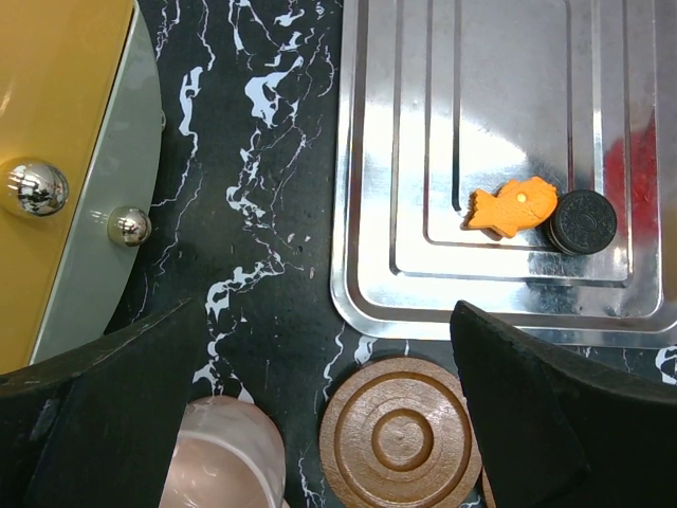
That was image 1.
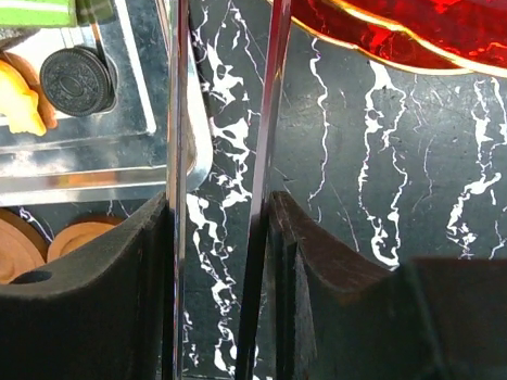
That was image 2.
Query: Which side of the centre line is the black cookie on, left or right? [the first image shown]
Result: right
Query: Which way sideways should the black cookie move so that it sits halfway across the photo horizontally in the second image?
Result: right
